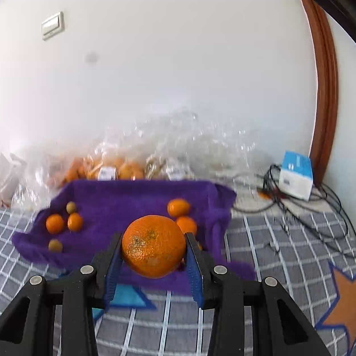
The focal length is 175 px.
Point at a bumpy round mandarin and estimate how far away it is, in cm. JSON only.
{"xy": [153, 246], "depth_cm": 9.5}
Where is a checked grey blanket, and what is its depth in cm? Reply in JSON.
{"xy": [277, 254], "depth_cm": 20.5}
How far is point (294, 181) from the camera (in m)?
0.30
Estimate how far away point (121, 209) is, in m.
0.35
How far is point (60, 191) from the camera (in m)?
0.37
